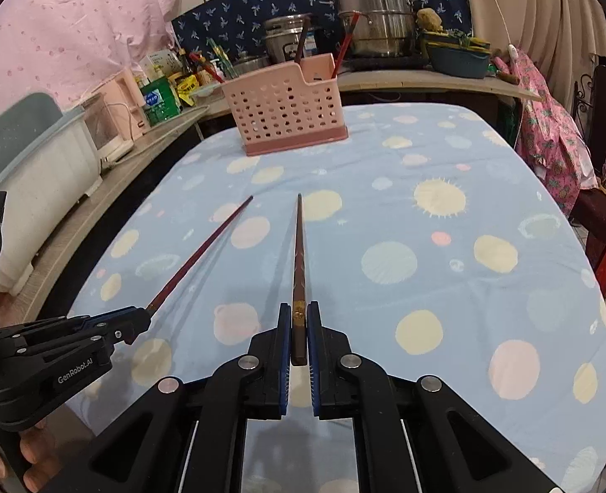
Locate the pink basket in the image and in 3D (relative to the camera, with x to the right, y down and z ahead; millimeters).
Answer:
[286,105], at (-26, -223, 367)

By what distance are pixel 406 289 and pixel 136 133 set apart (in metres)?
0.871

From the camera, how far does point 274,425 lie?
144 mm

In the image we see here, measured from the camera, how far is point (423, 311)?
17.6cm

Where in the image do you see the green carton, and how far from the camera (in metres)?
[157,99], 0.674 metres

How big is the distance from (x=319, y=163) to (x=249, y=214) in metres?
0.126

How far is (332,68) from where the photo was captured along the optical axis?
353 millimetres

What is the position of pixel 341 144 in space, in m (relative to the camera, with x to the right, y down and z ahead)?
(0.062, -0.164, 0.392)

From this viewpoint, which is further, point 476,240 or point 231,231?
point 231,231

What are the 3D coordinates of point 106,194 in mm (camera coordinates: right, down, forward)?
(-364, -97, 372)

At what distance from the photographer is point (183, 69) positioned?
2.998 feet

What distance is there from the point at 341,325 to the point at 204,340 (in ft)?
0.385

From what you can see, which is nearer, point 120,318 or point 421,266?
point 120,318

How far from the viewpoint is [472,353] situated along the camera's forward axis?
142 millimetres

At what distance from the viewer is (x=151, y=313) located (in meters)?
0.176

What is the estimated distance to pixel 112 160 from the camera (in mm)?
515

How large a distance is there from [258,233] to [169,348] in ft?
0.502

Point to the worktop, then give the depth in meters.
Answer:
(487,301), 0.163 meters

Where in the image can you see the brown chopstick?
[299,255]

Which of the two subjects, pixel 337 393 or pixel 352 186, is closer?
pixel 337 393

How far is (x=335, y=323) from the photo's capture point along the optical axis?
7.44 inches
